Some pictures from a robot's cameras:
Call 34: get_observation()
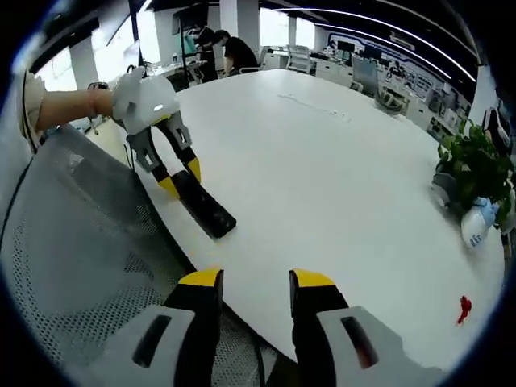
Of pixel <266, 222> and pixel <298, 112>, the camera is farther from pixel <298, 112>.
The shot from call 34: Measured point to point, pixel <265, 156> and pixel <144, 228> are 25.8 centimeters apart.
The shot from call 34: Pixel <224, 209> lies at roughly 24.3 centimeters from the camera.
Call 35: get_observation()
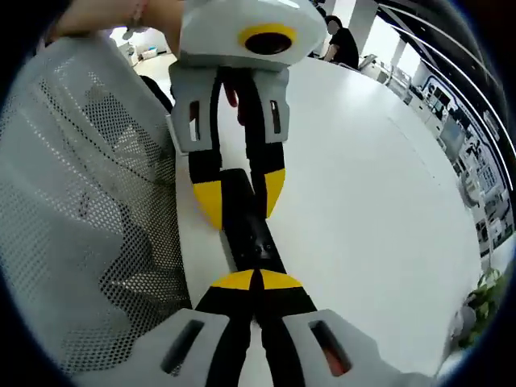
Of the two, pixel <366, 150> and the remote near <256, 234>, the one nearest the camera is the remote near <256, 234>.
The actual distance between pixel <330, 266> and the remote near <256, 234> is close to 8.5 centimeters.
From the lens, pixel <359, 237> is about 17.0 centimeters away.
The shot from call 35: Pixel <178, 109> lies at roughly 9.1 centimeters from the camera.
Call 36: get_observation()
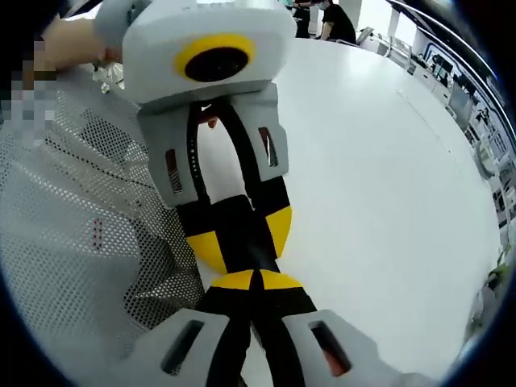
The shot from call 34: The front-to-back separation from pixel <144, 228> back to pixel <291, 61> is 202.4 centimeters.
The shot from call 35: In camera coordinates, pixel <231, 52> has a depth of 6.9 centimeters.
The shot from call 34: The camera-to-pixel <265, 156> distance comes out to 33.5 centimeters.
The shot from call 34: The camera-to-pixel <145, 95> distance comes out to 13.1 centimeters.
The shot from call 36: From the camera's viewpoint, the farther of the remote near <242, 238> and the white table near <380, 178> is the white table.
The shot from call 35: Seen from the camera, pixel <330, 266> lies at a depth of 15.0 centimeters.
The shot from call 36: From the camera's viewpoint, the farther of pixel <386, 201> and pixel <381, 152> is pixel <381, 152>.
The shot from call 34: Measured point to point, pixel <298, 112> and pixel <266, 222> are 39.4 centimeters apart.
